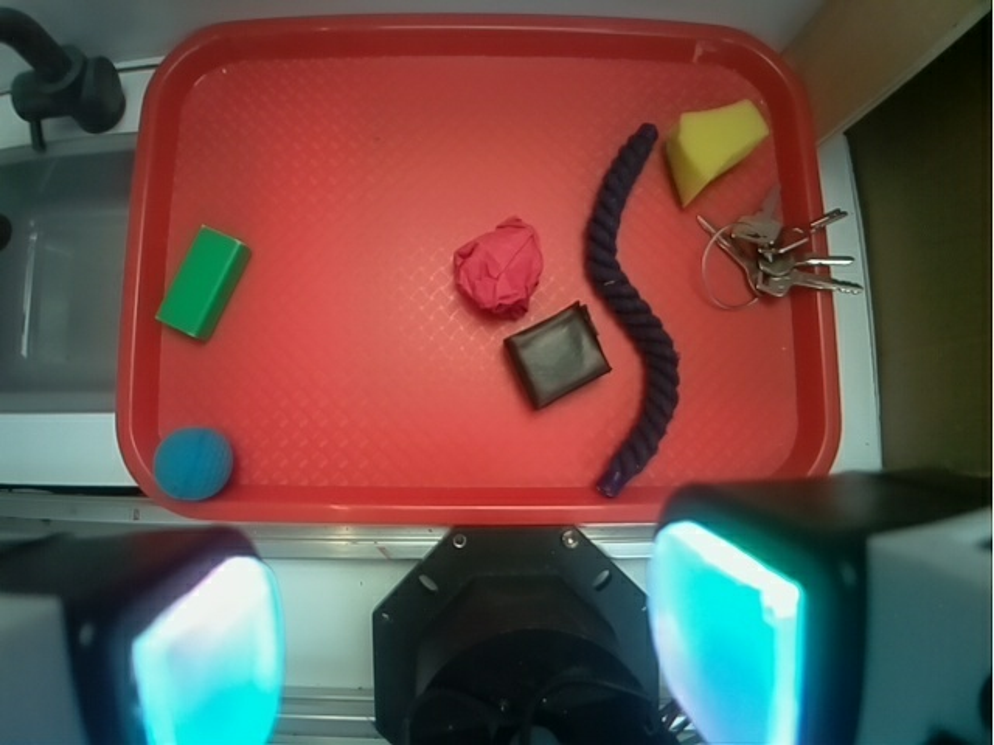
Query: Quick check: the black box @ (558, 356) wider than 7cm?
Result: no
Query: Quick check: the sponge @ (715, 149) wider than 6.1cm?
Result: no
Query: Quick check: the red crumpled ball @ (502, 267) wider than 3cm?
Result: yes
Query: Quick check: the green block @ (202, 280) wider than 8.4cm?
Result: no
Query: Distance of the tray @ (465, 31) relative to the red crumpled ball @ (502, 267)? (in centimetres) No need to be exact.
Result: 15cm
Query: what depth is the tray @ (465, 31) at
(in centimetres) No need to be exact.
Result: 30cm
